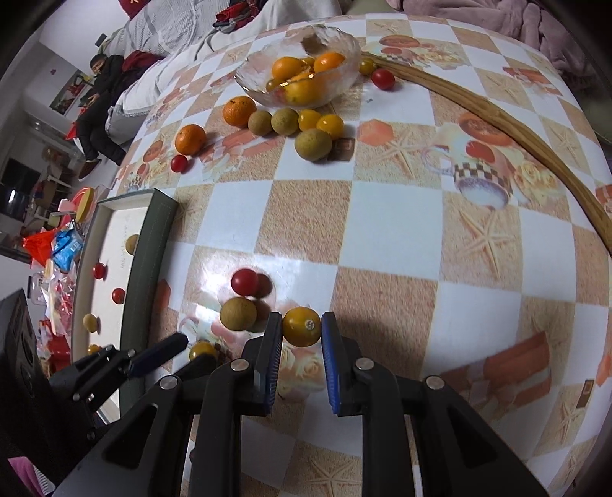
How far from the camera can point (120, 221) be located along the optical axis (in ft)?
0.889

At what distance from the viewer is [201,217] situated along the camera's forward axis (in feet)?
0.680

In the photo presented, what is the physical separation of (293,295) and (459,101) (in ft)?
0.729

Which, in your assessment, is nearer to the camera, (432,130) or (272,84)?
(432,130)

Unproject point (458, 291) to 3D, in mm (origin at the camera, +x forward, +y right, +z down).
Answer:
(121, 98, 19)

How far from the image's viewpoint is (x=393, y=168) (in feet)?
0.503

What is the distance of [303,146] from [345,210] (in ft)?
0.192

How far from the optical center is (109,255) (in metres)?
0.264

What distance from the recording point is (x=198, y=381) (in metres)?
0.074

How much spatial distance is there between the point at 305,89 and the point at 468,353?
0.732 feet

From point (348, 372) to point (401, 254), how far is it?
0.090m

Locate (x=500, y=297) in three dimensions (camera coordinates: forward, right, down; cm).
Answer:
(10.8, 12.8, 2.3)

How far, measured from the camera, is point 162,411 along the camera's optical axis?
52 mm

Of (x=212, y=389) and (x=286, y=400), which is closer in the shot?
(x=212, y=389)

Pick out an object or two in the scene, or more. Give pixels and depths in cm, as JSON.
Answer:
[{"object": "orange cherry tomato", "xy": [301, 326], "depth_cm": 11.7}]

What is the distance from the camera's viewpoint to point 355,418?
124 mm

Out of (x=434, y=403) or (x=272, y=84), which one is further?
(x=272, y=84)

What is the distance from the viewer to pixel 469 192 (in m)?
0.129
